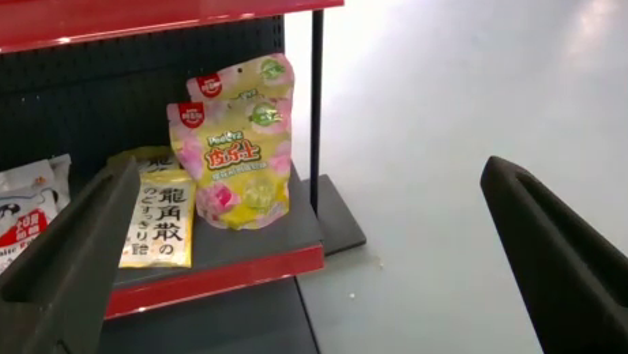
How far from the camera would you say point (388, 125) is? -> about 1673 millimetres
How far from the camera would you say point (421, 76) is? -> about 1892 millimetres
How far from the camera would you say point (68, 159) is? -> about 764 millimetres
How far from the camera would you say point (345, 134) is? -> about 1625 millimetres
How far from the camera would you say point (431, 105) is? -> about 1774 millimetres
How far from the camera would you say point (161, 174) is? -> about 738 millimetres
